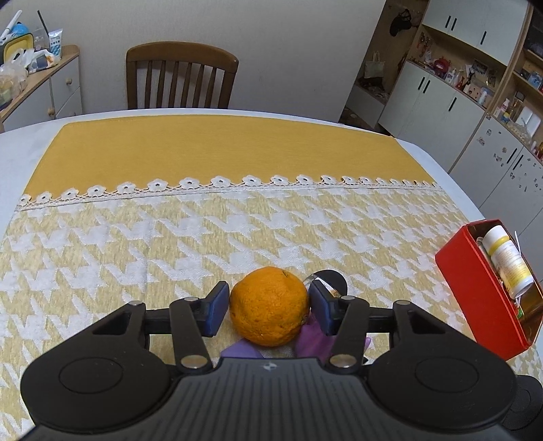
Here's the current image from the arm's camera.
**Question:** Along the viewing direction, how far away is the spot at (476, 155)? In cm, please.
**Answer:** 144.3 centimeters.

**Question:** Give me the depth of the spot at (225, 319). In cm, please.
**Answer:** 17.8 centimeters.

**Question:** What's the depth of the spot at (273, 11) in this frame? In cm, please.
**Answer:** 74.8 centimeters.

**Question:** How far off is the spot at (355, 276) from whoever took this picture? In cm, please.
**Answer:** 23.5 centimeters.

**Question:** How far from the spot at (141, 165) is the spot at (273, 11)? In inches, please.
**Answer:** 37.1 inches.

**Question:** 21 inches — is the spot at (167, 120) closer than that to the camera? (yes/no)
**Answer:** Yes.

